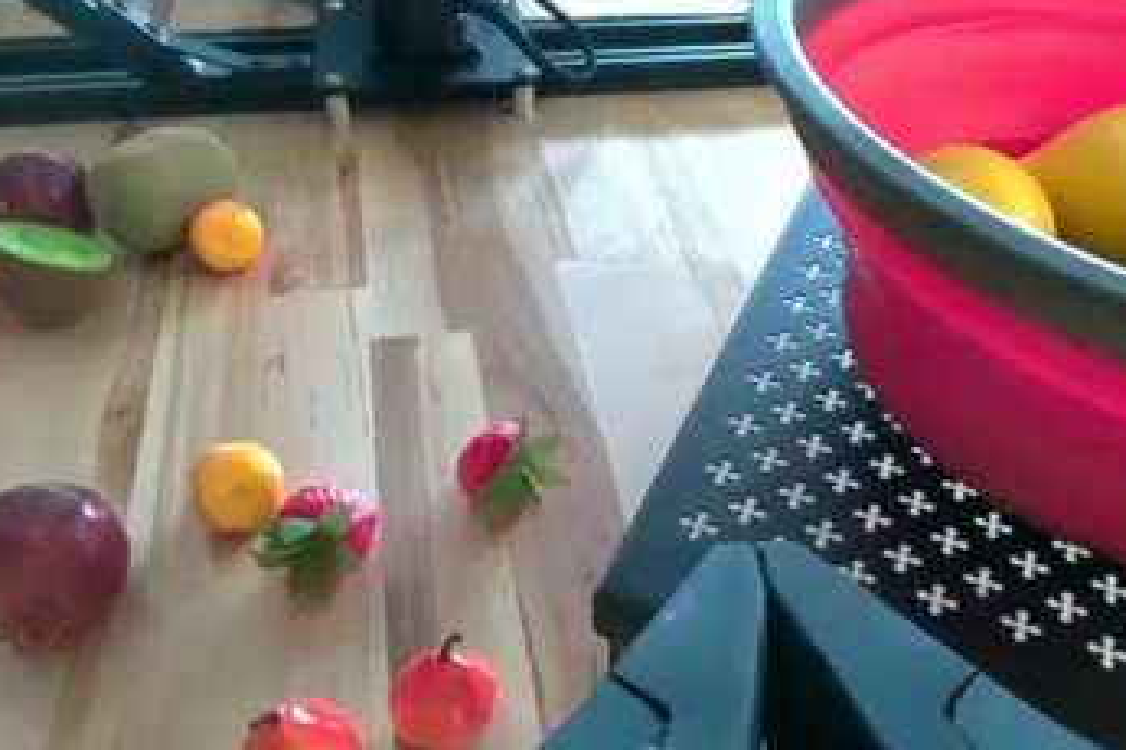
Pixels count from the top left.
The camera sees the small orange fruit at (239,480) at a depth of 36cm.
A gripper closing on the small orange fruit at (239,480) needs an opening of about 3cm.
